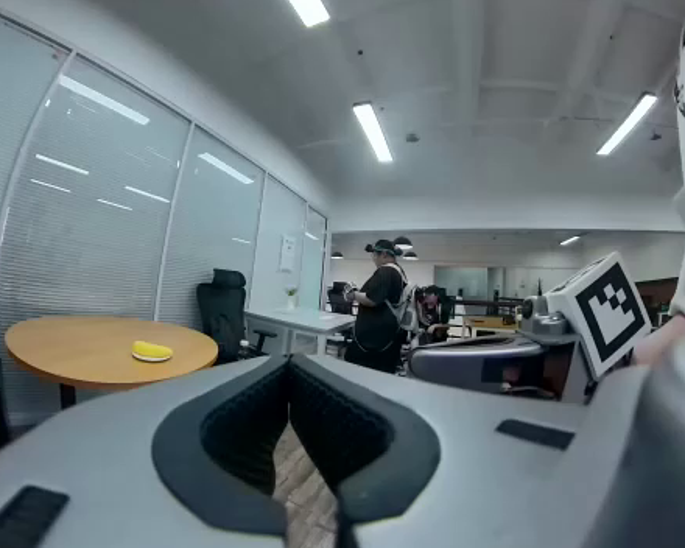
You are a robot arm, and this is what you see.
the cob seen at [154, 351] z-depth	0.69 m.
which farther point [298, 240] vs point [145, 310]	Point [298, 240].
point [245, 70] camera distance	1.87 m.
nearer the camera, point [460, 172] or point [249, 103]	Point [249, 103].
real distance point [469, 172] to the cob seen at [154, 351]	4.82 m.
point [469, 172] distance from viewpoint	3.86 m.
depth of point [377, 41]	1.83 m.
line length point [298, 240] to point [245, 70]	2.26 m.
